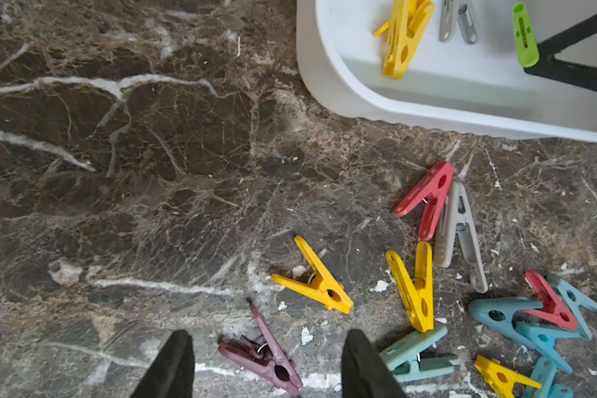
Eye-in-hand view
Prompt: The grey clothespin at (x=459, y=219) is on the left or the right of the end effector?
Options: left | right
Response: right

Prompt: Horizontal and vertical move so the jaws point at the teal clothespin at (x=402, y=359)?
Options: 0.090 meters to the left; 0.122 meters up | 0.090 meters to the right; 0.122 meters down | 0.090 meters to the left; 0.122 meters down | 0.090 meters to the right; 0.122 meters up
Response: 0.090 meters to the right; 0.122 meters down

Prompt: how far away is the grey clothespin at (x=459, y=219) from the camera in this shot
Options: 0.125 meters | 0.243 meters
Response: 0.243 meters

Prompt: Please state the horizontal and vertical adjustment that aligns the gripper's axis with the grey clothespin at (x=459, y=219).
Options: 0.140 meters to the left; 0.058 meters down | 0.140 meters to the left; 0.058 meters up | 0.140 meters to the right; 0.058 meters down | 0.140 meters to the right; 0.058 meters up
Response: 0.140 meters to the right; 0.058 meters down

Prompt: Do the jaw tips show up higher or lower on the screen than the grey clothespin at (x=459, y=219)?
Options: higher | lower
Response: lower

